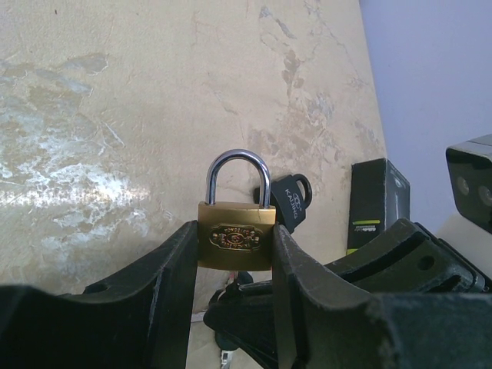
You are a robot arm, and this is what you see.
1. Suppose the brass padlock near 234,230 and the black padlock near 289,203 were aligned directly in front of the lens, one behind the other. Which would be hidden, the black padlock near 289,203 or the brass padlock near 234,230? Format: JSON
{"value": "the black padlock"}
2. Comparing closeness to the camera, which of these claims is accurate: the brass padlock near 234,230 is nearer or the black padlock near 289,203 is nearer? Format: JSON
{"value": "the brass padlock is nearer"}
